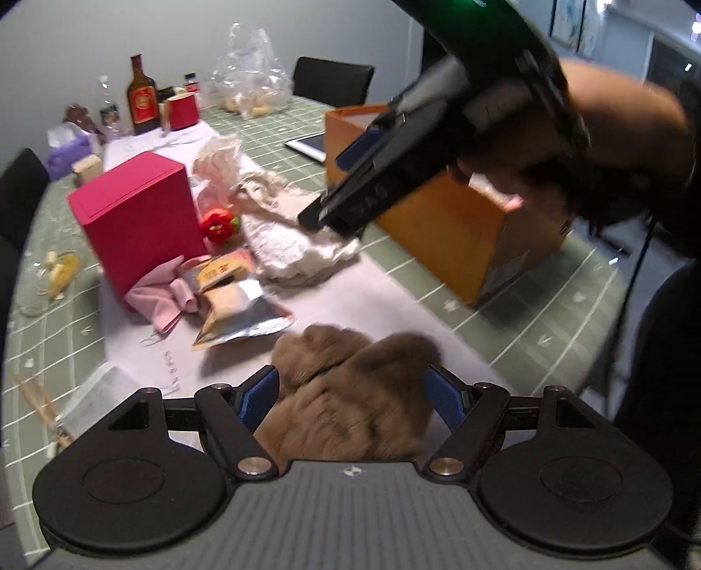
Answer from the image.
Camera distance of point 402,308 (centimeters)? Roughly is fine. Depth: 31 centimeters.
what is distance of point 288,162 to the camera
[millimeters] It's 529 millimeters away.
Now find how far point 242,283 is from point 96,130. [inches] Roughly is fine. Straight line: 38 inches.
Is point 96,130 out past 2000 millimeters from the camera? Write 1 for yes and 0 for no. 0
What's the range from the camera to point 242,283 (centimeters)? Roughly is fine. That's 27 centimeters.
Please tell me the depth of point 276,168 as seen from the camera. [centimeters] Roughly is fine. The depth is 51 centimeters.
